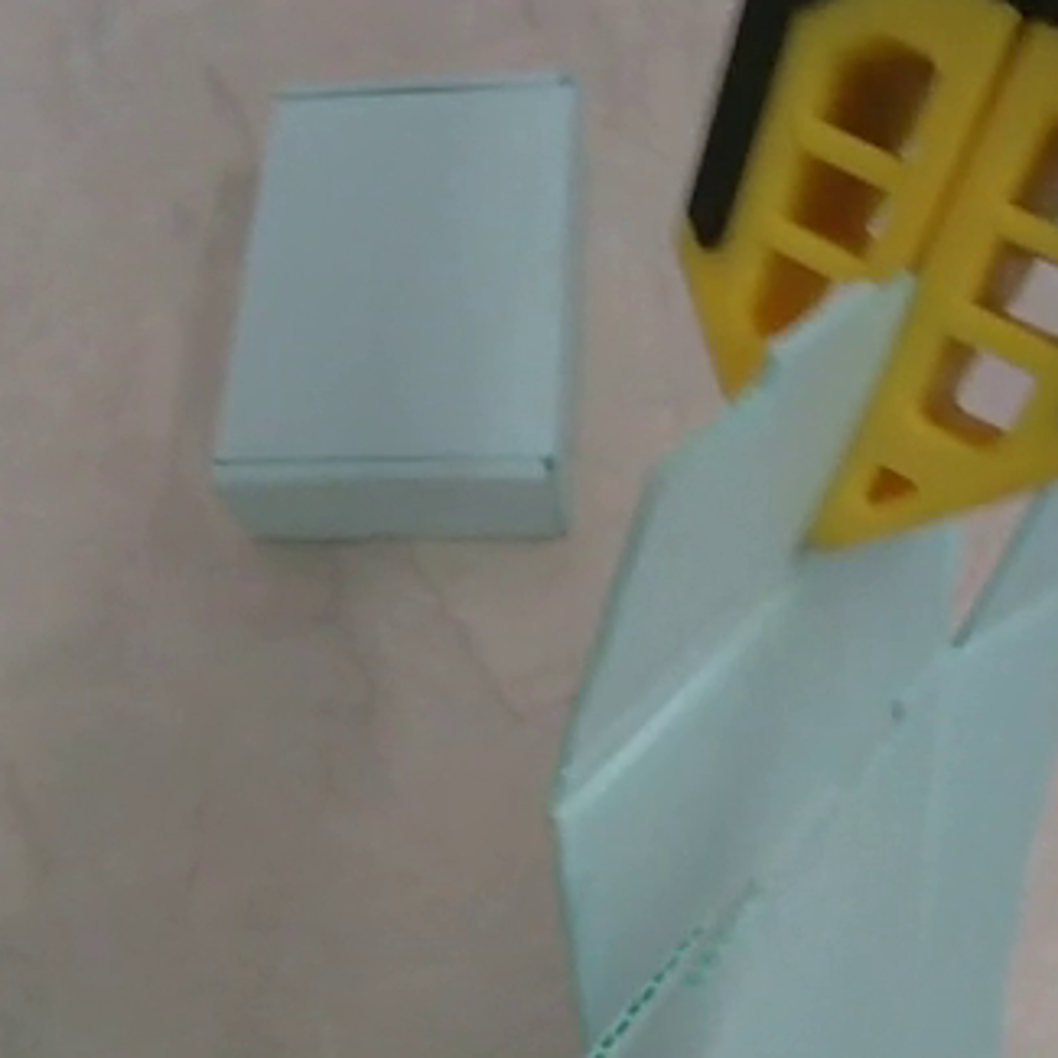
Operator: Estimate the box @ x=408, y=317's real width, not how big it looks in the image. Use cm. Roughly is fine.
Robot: Approx. 10 centimetres
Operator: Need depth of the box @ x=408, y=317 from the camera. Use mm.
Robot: Approx. 389 millimetres
